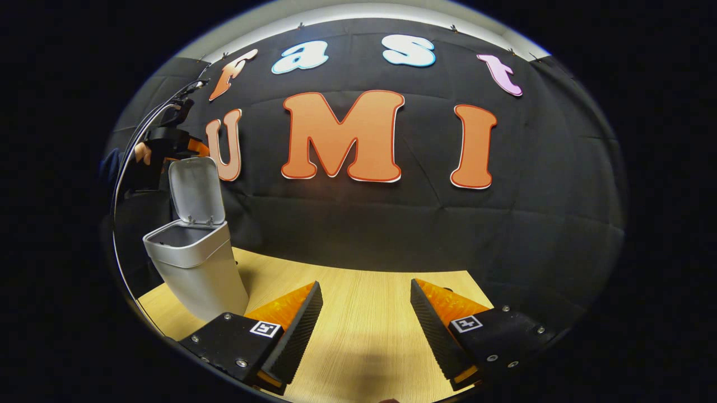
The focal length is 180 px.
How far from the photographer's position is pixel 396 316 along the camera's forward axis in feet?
1.257

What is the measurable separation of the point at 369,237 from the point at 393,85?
52.1cm

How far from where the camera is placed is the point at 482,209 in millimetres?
464

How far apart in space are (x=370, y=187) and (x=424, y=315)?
414mm

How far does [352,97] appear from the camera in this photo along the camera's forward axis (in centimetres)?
40.7

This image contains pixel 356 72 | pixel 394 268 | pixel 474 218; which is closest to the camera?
pixel 356 72

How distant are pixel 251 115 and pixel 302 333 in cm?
67.6

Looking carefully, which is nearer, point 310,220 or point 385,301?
point 385,301

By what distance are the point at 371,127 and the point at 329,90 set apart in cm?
18.8

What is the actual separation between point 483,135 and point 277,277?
827 mm

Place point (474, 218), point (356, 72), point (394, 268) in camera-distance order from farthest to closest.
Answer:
1. point (394, 268)
2. point (474, 218)
3. point (356, 72)

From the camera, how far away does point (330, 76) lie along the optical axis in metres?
0.393

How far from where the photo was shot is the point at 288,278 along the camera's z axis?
0.525m

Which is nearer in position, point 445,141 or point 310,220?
point 445,141

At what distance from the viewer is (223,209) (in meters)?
0.346

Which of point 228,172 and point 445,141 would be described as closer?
point 445,141

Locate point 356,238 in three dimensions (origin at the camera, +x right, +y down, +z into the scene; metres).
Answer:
(-0.014, 0.112, 0.553)

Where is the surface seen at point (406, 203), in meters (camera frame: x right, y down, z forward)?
(0.128, -0.012, 0.490)

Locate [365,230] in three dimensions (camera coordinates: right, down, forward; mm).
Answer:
(14, 82, 538)

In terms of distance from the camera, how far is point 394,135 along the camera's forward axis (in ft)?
1.404

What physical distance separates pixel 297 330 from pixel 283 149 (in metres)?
0.529

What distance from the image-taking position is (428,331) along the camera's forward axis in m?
0.085

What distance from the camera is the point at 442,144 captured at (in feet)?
1.376
